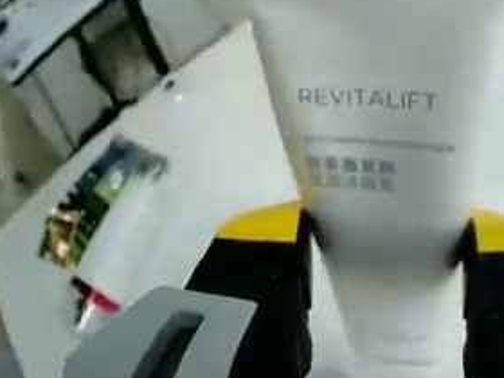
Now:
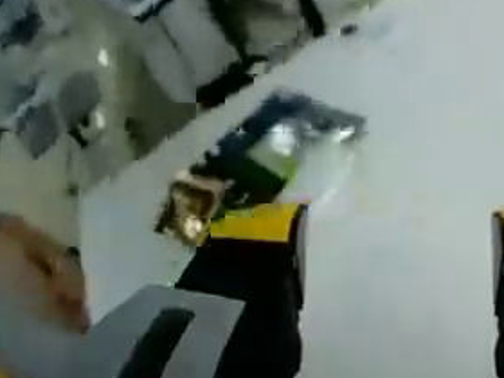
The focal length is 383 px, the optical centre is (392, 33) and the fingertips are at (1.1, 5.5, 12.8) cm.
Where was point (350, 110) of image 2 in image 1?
[159, 152]
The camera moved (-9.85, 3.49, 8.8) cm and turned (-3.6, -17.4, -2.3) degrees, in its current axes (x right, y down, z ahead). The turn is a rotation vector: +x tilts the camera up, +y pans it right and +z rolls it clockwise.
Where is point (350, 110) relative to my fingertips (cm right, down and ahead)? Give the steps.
Same point in image 1: (159, 152)
Lens distortion: too large to triangulate
Depth ≈ 31.2 cm
Right of the camera = (x - centre x) · depth / focal length = (350 - 392) · 31.2 / 383 = -3.4 cm
Down from the camera = (y - centre y) · depth / focal length = (110 - 33) · 31.2 / 383 = 6.3 cm
From the fingertips = (right, down, depth) - fingertips = (-3.4, 6.3, 31.2) - (1.1, 5.5, 12.8) = (-4.5, 0.8, 18.4) cm
Between the fingers? no
